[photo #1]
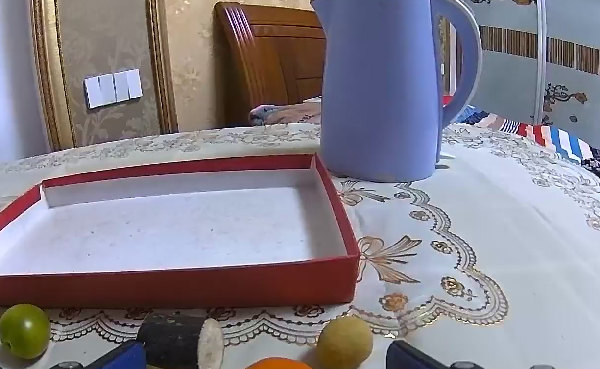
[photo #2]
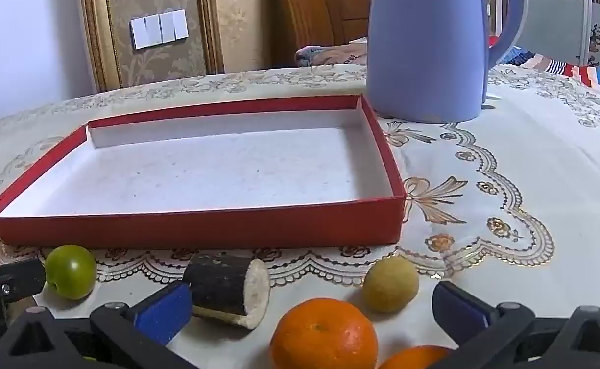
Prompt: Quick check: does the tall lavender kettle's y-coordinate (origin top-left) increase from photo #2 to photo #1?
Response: Yes

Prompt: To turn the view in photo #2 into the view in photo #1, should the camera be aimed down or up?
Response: Up

